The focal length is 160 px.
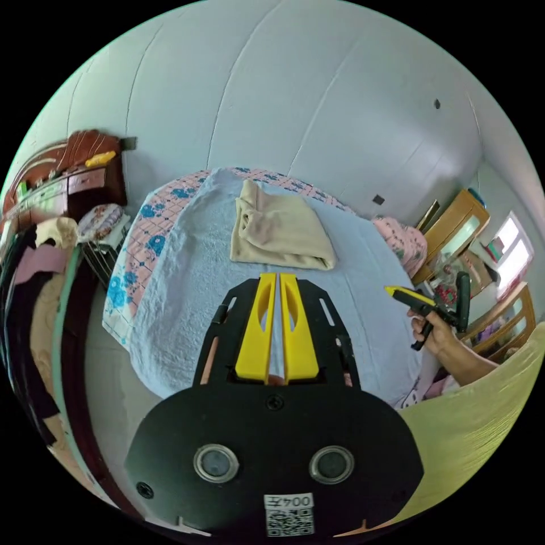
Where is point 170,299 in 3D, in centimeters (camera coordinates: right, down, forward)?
(-23.1, 4.9, 31.0)

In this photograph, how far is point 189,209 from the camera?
491 millimetres

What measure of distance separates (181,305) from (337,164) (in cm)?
148.5

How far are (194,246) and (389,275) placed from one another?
90.5cm

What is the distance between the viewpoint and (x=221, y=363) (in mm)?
63

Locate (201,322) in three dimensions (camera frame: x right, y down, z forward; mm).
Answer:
(-157, 97, 319)

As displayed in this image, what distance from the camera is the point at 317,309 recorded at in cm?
8.9

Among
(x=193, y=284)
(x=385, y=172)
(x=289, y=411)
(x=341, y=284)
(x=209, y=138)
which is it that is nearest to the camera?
(x=289, y=411)

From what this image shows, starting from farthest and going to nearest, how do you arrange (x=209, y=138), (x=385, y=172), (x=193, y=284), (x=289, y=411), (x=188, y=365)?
(x=385, y=172)
(x=209, y=138)
(x=193, y=284)
(x=188, y=365)
(x=289, y=411)

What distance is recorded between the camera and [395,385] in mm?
354

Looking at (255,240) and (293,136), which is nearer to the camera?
(255,240)

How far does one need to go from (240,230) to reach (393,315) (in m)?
0.663

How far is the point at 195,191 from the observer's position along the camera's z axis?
0.610 m

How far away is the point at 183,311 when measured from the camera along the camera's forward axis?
31.5 cm

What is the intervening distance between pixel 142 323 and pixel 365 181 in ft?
6.158

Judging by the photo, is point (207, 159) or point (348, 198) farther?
point (348, 198)

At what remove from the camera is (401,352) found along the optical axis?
1.448ft

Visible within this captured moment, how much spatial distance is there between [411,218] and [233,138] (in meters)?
2.673

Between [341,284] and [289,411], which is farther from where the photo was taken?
[341,284]

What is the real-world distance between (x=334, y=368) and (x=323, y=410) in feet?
0.070

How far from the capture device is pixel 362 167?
1145 mm

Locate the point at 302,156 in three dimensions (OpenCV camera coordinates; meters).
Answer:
(0.214, -0.921, 1.016)

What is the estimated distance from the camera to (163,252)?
363mm
